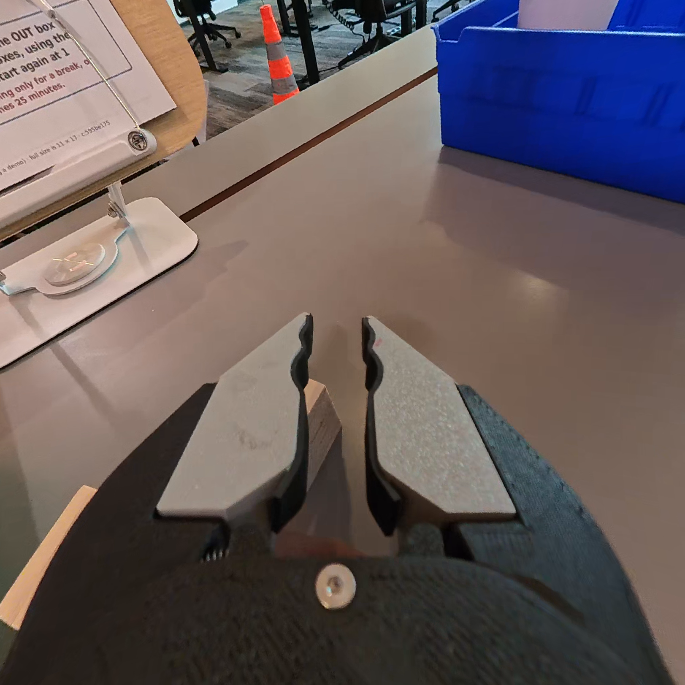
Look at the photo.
Query: How distant is the point at (x=188, y=135) from the point at (x=624, y=404) in mm?
Result: roughly 348 mm
Query: camera to the point at (x=188, y=135) distance pls
Report lengths in mm.
Result: roughly 269 mm
Query: How far apart, point to point, are the point at (x=428, y=318) and the point at (x=4, y=373) in mm?
Result: roughly 355 mm
Query: how far away is the point at (x=429, y=369) from the point at (x=212, y=503)
Report lengths in mm.
Result: roughly 67 mm
Query: the depth at the point at (x=256, y=120) in mm?
Result: roughly 529 mm
Query: Range to the point at (x=212, y=503) in mm?
Result: roughly 64 mm
Query: Which is the closer of the two, the point at (x=624, y=404) or the point at (x=4, y=373)?
Result: the point at (x=624, y=404)
